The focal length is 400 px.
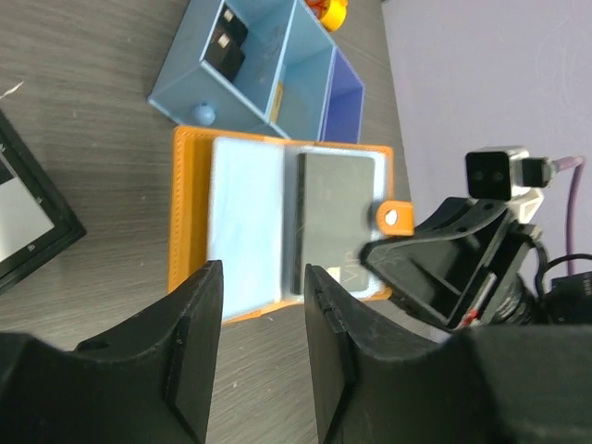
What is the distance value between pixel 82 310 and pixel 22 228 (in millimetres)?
71

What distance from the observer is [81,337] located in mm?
259

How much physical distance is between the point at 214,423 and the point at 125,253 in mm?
165

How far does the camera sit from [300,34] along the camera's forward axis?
0.438 metres

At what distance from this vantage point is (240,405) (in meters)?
0.364

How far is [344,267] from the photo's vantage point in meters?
0.250

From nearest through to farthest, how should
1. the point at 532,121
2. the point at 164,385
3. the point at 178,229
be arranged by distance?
1. the point at 164,385
2. the point at 178,229
3. the point at 532,121

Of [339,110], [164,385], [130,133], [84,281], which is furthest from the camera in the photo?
[339,110]

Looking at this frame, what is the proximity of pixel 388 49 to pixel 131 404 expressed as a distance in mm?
856

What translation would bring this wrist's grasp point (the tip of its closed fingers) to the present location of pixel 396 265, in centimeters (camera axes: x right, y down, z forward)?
(7.9, 1.0, 11.8)

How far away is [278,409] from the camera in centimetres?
40.3

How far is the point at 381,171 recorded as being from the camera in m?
0.256

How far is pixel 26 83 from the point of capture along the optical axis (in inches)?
9.91

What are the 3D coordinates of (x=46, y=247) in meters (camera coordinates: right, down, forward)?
(-0.151, 0.015, 0.231)

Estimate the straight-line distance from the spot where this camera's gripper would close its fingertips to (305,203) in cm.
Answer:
9.1

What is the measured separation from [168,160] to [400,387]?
0.321 m

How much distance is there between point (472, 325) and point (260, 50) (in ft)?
1.016

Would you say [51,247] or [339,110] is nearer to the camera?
[51,247]

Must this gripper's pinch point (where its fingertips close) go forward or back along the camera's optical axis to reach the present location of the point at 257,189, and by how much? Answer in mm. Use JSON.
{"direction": "forward", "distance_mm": 64}

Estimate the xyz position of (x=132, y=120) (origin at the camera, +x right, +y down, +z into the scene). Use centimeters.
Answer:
(-13.2, -8.2, 31.4)

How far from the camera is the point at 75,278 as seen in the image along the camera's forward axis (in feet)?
0.857

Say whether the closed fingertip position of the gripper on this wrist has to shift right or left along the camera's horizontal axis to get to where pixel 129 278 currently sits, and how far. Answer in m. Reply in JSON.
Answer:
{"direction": "left", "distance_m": 0.113}

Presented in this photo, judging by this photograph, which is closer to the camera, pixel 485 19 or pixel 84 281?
pixel 84 281

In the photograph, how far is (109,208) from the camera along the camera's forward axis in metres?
0.288

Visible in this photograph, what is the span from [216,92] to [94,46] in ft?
0.327

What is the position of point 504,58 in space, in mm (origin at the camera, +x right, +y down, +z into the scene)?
(354, -278, 701)

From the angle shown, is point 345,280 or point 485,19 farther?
point 485,19
